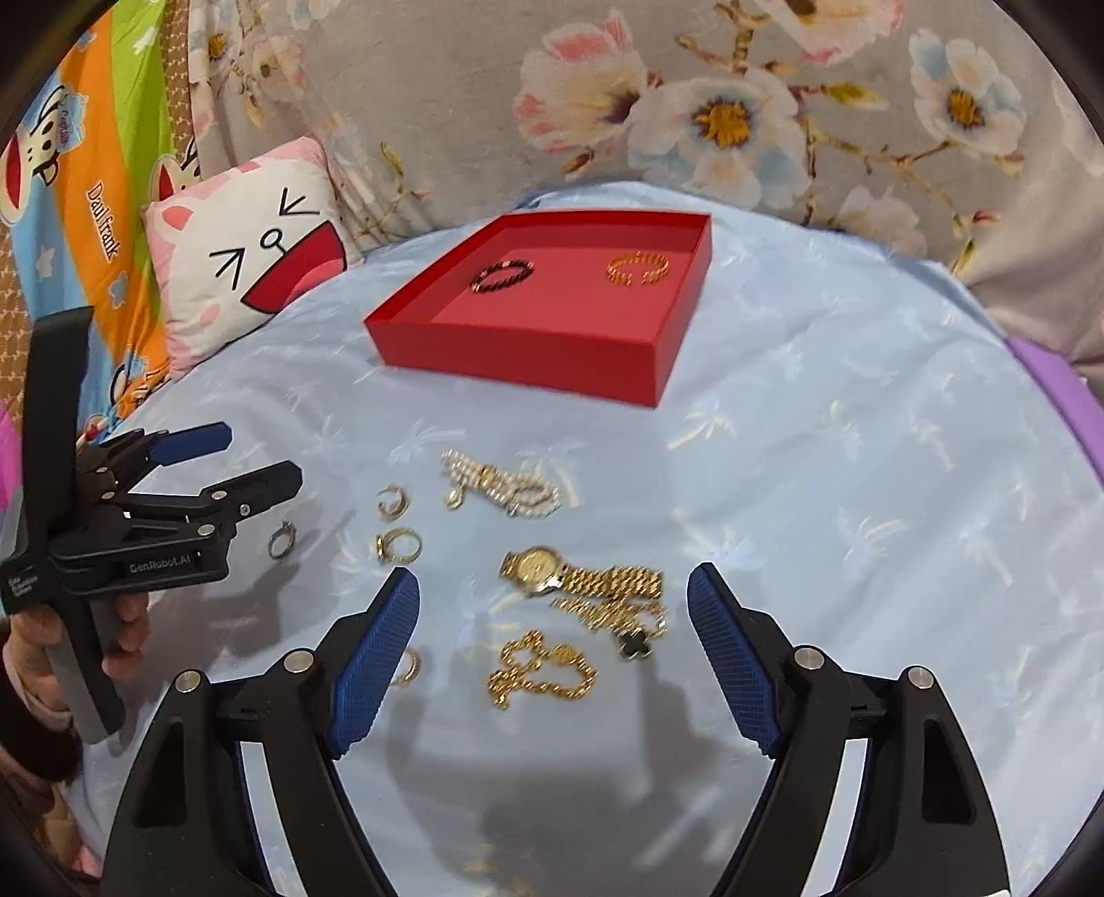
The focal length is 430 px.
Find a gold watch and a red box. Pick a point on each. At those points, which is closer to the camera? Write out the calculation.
Gold watch: pixel (538, 568), depth ≈ 18.2 cm
Red box: pixel (599, 359), depth ≈ 24.6 cm
Comparison: 18.2 < 24.6
Closer: gold watch
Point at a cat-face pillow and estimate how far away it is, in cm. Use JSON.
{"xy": [239, 244], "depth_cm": 44.7}
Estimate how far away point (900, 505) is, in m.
0.178
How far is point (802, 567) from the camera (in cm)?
16.7
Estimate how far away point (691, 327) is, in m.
0.318
